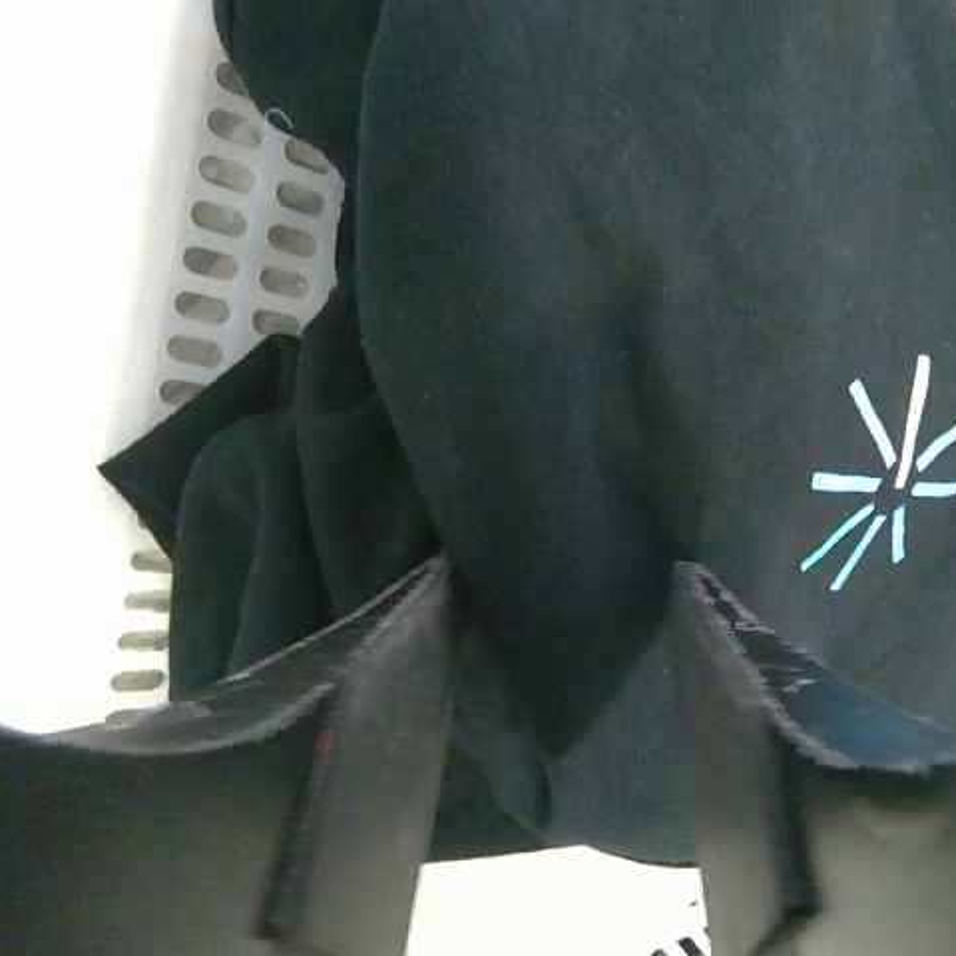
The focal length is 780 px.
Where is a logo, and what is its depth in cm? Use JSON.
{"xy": [889, 502], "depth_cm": 16.5}
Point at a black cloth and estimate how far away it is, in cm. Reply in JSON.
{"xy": [712, 293], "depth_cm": 12.8}
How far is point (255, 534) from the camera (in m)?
0.150
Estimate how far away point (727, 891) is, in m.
0.079
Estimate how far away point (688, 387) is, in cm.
12.9
